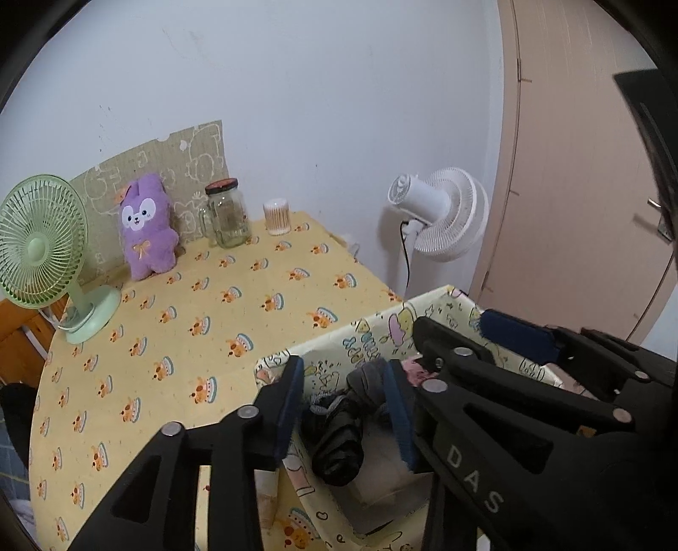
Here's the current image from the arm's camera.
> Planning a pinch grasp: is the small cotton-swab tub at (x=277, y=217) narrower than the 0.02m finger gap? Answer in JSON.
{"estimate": false}
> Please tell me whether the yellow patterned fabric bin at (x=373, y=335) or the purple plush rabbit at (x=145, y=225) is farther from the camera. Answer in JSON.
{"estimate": "purple plush rabbit"}
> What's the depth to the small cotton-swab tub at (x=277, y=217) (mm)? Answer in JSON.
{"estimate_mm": 540}
